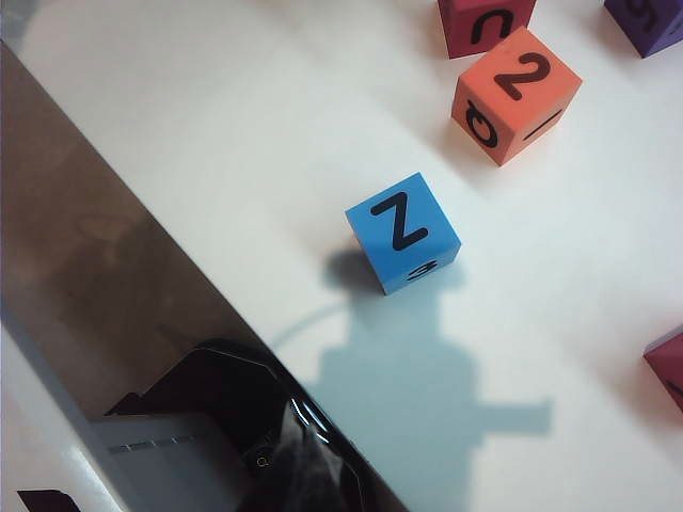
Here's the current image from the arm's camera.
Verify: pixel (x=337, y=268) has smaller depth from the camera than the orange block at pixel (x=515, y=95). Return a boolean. false
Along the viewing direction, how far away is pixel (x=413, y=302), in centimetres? 31.7 centimetres
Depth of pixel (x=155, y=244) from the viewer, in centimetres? 113.7 centimetres
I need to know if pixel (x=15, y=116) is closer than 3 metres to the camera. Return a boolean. true
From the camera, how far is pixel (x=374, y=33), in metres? 0.361 metres
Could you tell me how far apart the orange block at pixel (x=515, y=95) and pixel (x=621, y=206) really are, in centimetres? 10.4 centimetres
